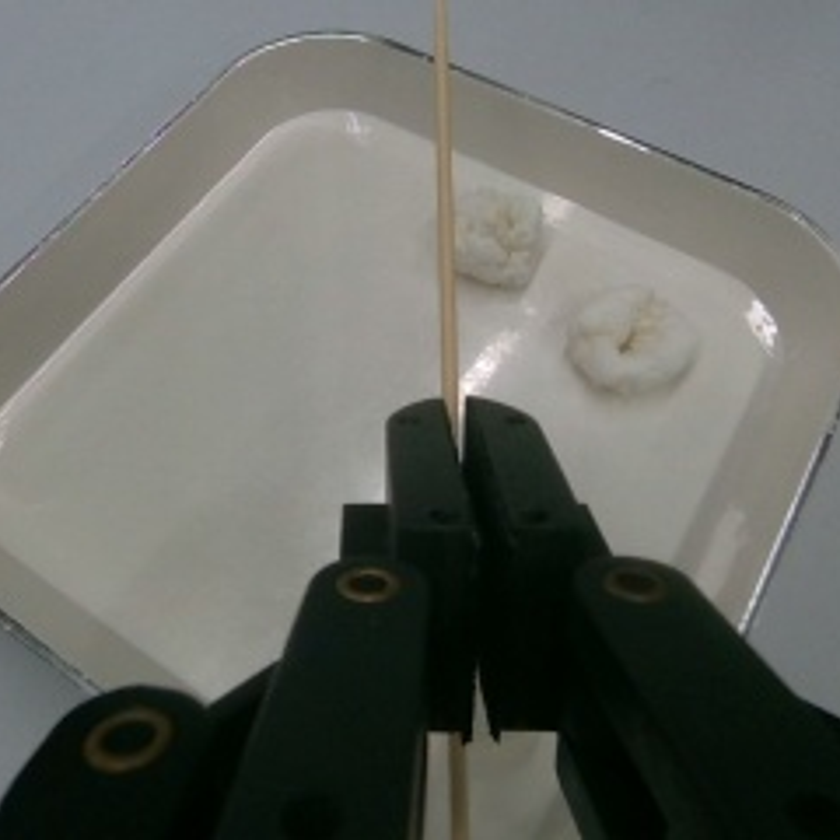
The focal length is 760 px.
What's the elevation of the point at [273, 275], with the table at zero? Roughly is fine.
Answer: 0 centimetres
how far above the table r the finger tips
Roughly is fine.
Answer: 4 centimetres
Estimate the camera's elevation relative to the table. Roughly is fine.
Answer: 14 centimetres
